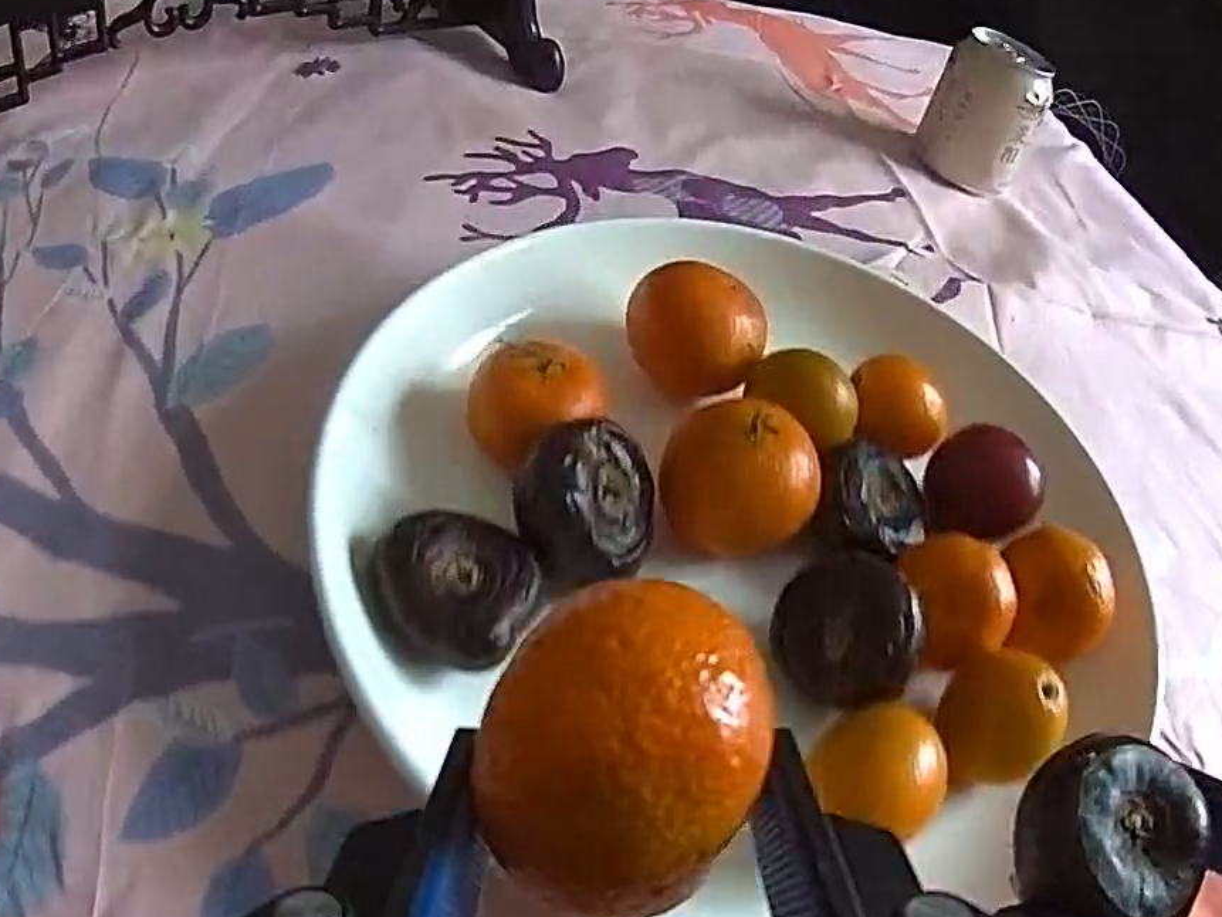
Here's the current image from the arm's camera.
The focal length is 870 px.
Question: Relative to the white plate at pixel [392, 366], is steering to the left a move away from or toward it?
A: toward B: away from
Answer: A

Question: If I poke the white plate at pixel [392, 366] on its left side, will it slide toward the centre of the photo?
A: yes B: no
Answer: A

